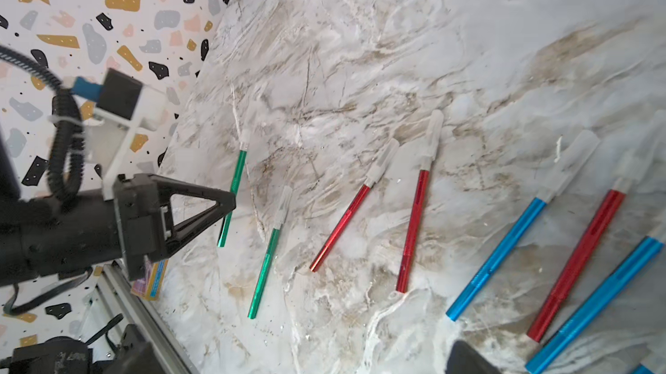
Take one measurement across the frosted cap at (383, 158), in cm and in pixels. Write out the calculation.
Physical size ≈ 4.8 cm
Opposite edges: (366, 185), (396, 140)
Apparent size = √((396 − 366)² + (185 − 140)²) = 54 px
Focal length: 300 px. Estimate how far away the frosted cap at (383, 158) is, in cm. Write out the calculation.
Depth = focal length × physical size / apparent size = 300 × 4.8 / 54 = 26.7 cm
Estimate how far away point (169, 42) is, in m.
0.657
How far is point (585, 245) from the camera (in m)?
0.177
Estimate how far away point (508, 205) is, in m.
0.212
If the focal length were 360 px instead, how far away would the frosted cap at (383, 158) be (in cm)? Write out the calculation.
Depth = focal length × physical size / apparent size = 360 × 4.8 / 54 = 32.0 cm
